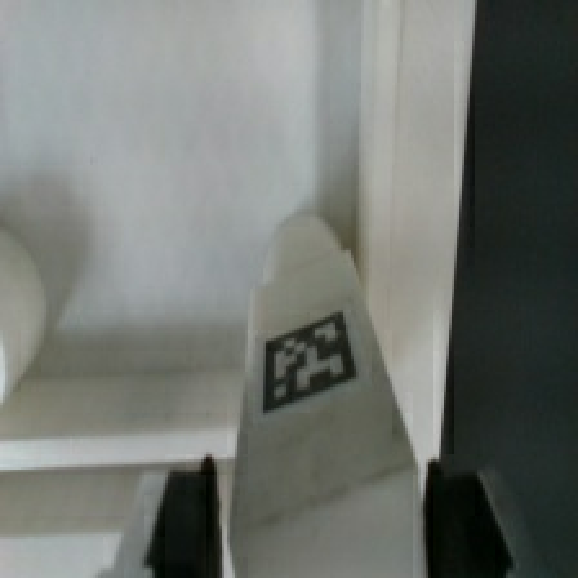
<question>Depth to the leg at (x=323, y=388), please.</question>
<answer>9 centimetres.</answer>
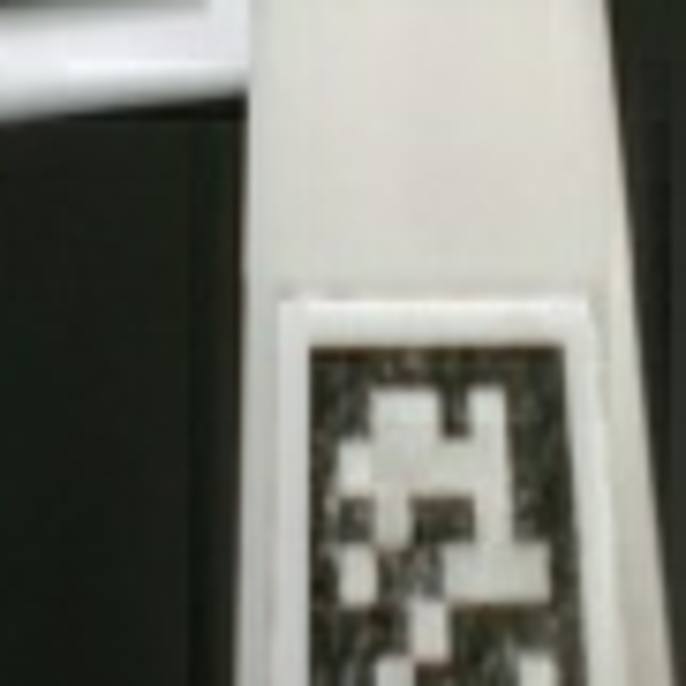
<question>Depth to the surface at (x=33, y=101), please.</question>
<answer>21 centimetres.</answer>
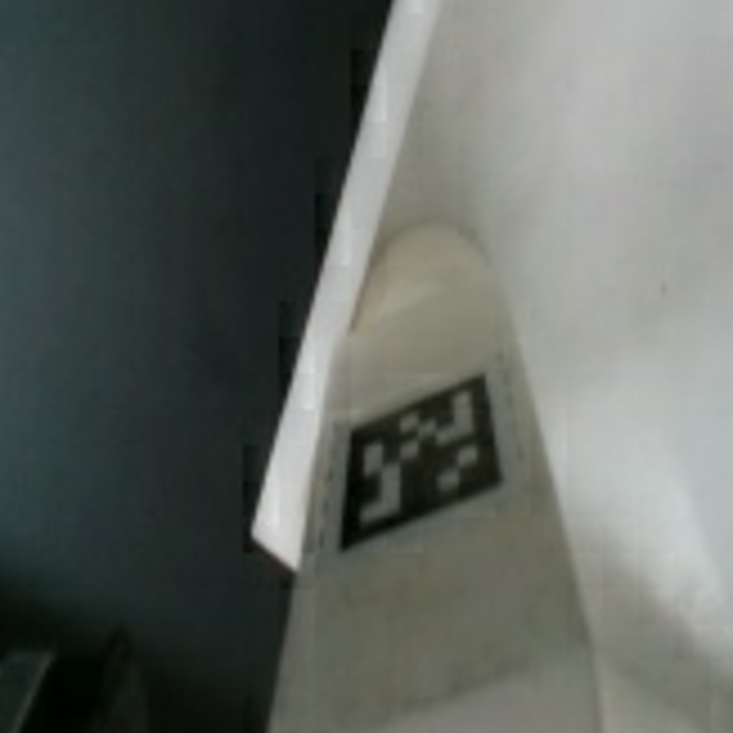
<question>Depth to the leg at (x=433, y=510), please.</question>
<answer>8 centimetres.</answer>
